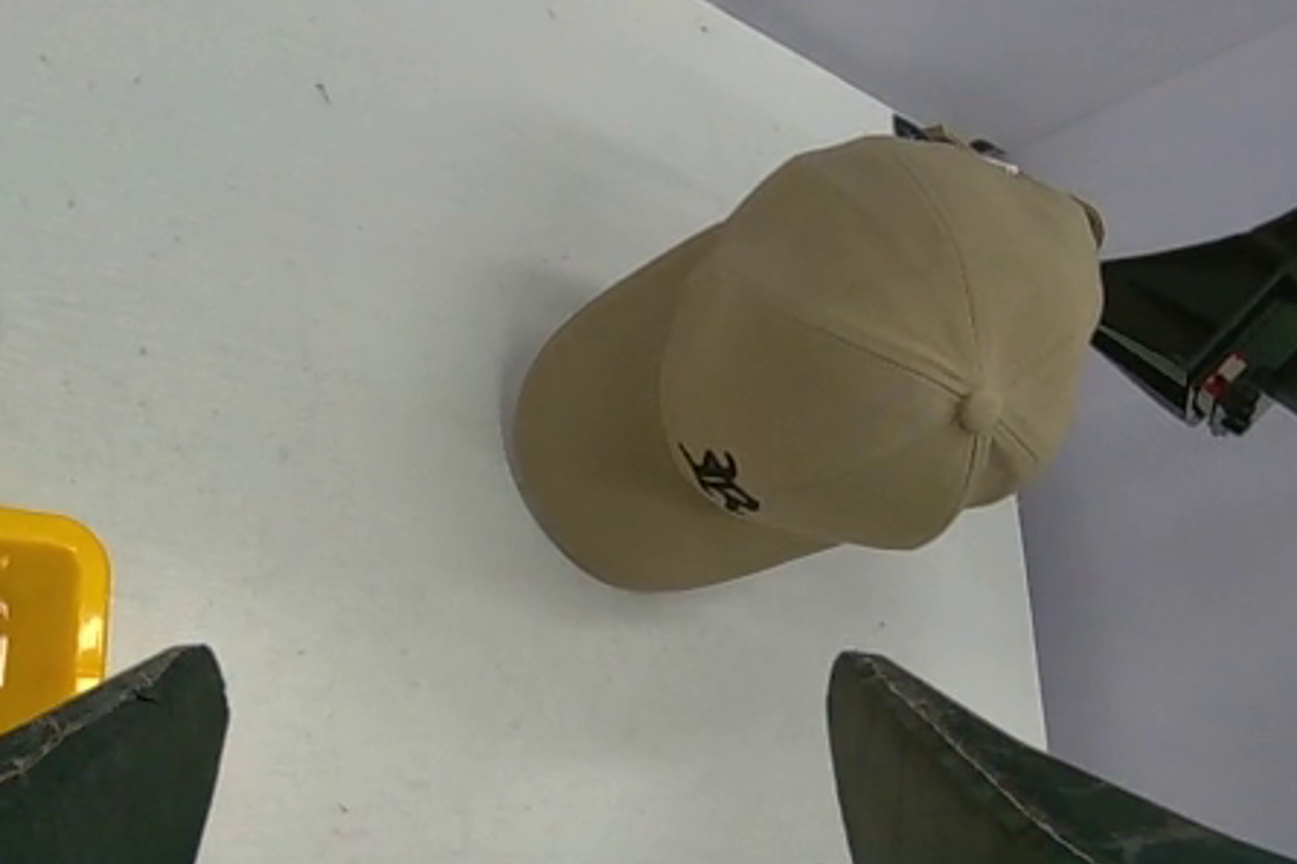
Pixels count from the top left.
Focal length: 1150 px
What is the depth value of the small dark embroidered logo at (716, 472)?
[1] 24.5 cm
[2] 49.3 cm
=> 2
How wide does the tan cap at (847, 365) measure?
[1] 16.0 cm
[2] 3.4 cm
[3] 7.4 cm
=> 1
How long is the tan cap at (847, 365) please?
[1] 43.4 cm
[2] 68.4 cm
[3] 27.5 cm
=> 3
